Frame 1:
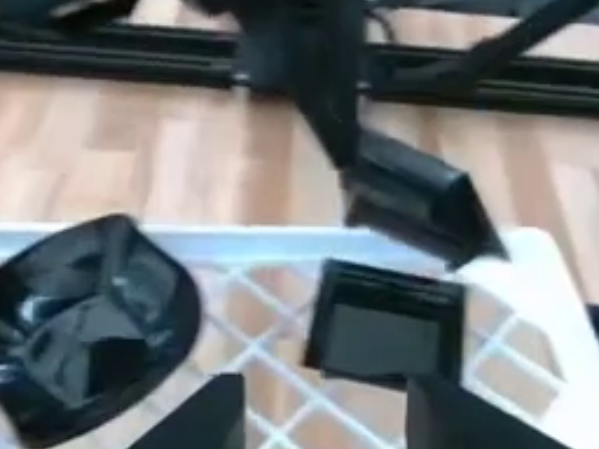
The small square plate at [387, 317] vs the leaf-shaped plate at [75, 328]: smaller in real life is the small square plate.
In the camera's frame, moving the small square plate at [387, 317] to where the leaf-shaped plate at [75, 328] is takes 4.8 in left, 0.1 in down and 1.5 in back.
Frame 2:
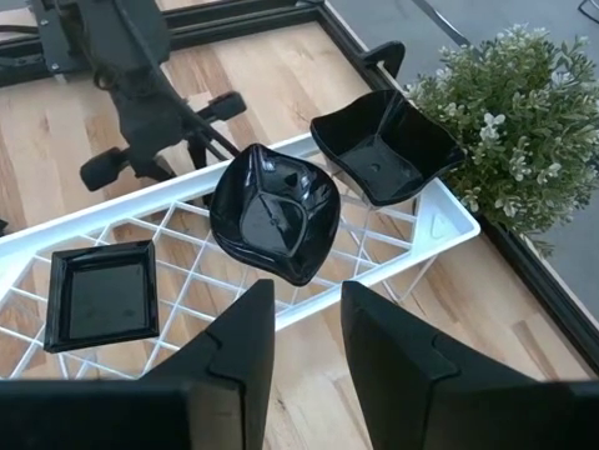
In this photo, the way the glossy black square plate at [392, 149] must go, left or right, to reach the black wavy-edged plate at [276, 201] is left.
